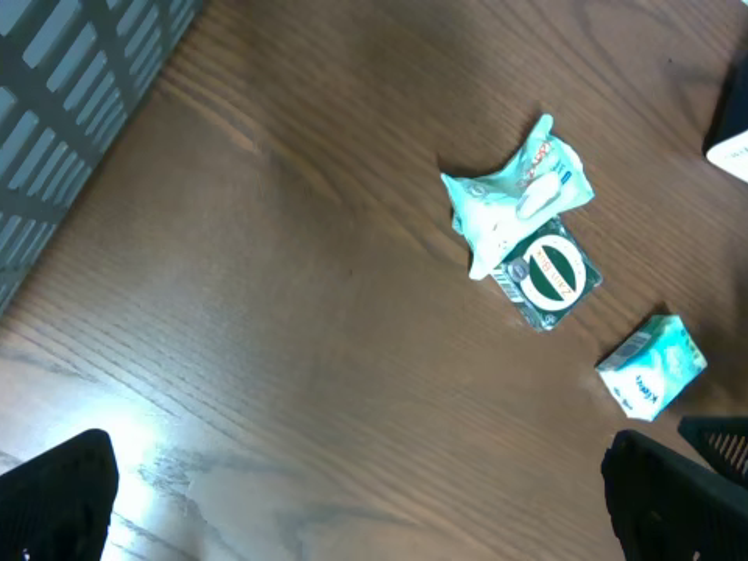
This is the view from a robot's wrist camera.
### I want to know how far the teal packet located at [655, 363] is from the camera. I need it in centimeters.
about 39.0 cm

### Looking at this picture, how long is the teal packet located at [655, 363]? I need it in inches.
about 3.0 in

